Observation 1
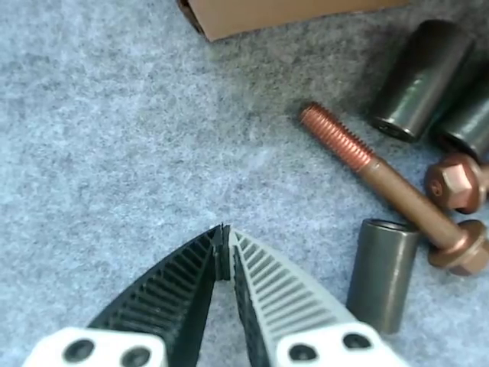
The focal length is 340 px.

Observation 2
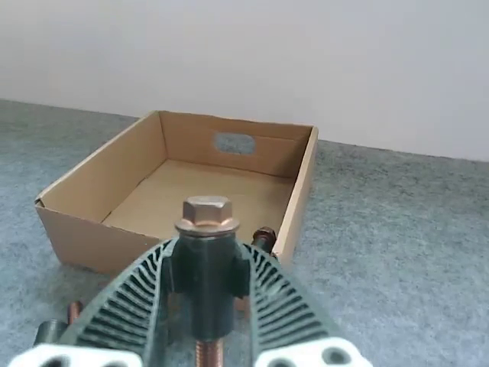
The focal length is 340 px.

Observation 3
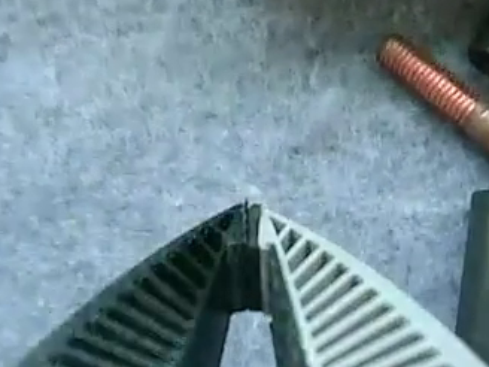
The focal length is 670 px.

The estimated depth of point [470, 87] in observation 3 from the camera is 16.3 cm.
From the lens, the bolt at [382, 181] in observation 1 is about 12.0 cm away.
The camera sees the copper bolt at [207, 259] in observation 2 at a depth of 10.9 cm.
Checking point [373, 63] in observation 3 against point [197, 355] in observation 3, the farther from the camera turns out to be point [373, 63] in observation 3.
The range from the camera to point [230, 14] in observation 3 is 18.9 cm.
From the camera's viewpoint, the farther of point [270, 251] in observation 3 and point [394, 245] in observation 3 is point [394, 245] in observation 3.
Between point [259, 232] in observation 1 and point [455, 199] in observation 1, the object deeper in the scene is point [259, 232] in observation 1.
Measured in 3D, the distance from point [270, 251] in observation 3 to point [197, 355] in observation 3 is 2.4 cm.
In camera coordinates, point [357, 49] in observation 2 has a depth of 42.0 cm.
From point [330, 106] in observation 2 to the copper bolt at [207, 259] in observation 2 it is 39.7 cm.
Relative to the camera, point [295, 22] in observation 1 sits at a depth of 12.8 cm.
